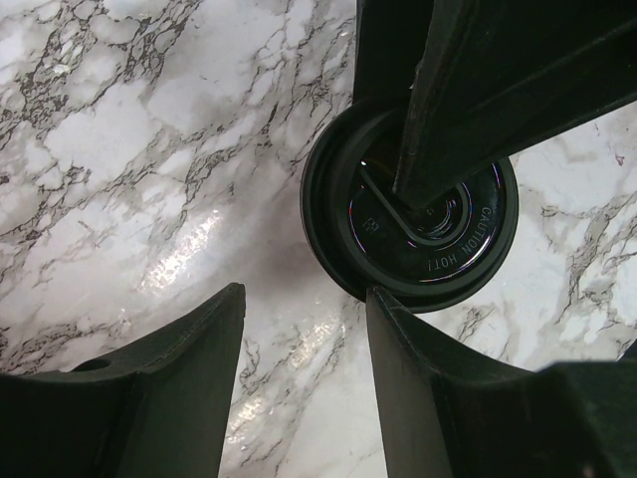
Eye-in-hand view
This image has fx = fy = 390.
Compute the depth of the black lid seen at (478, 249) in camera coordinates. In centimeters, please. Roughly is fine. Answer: 15 centimeters
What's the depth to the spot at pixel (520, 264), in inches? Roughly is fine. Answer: 11 inches
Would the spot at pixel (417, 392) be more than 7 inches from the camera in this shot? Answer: No
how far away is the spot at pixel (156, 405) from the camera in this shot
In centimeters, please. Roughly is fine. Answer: 7 centimeters
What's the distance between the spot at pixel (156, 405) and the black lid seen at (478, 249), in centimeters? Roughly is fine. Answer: 12 centimeters
